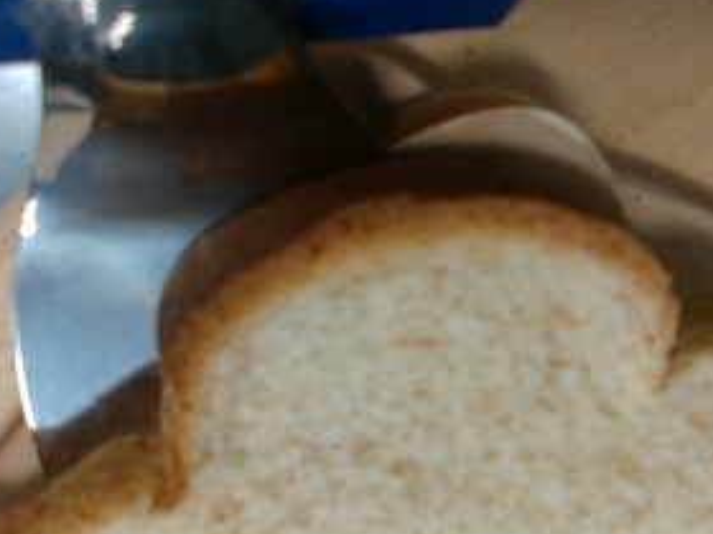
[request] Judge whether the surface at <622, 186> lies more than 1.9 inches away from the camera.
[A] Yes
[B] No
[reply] A
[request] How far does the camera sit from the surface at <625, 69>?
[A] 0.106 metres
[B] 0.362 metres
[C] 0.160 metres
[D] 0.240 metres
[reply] A
